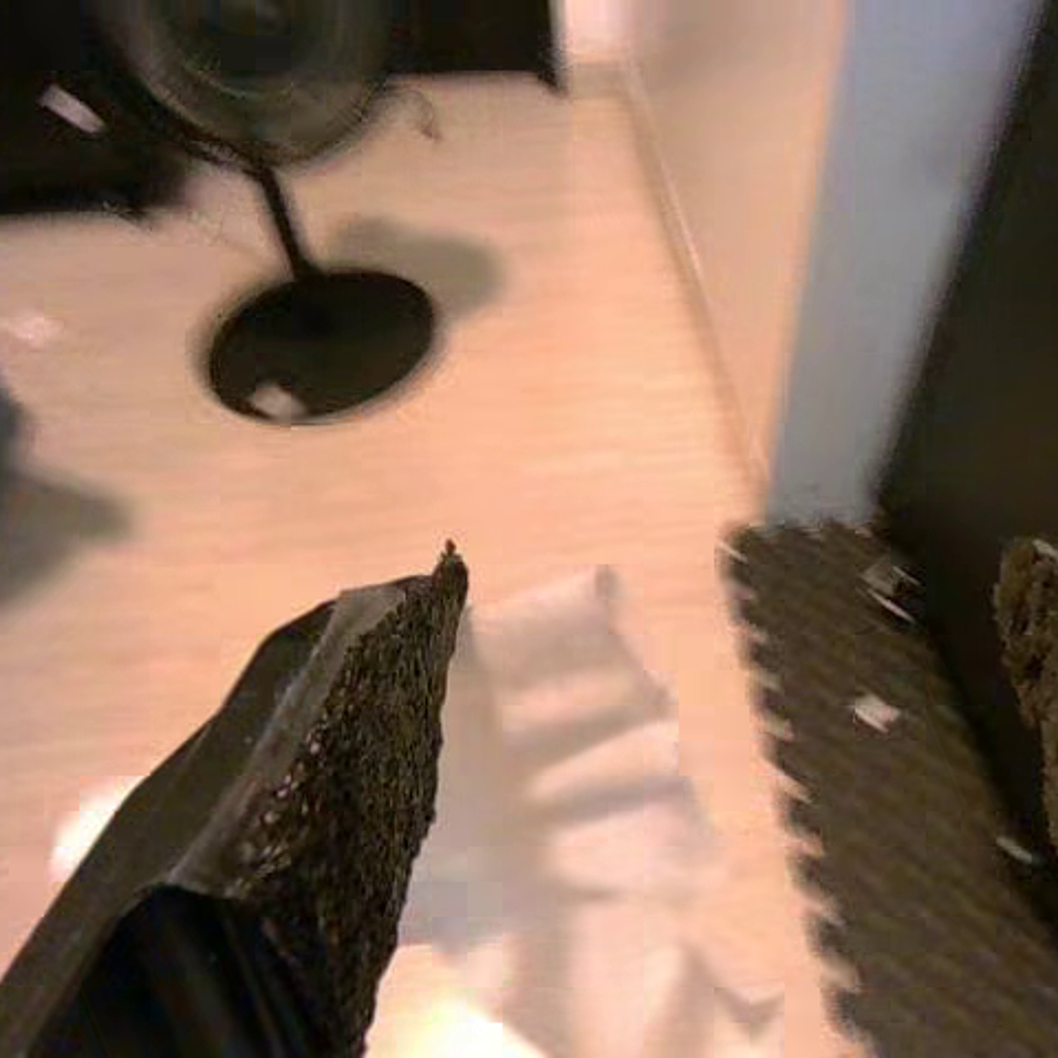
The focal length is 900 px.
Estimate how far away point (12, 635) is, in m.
0.952
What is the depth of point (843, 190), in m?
0.731
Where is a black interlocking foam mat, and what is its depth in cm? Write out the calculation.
Position in the image: (873, 814)
Opposite edges: (789, 851), (979, 757)
Size in pixels = sqrt((979 - 789)^2 + (851 - 757)^2) = 212 px
Actual size ≈ 19.9 cm
Depth = focal length * actual size / size in pixels = 900 * 19.9 / 212 = 84.5 cm
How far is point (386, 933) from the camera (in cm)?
7.9
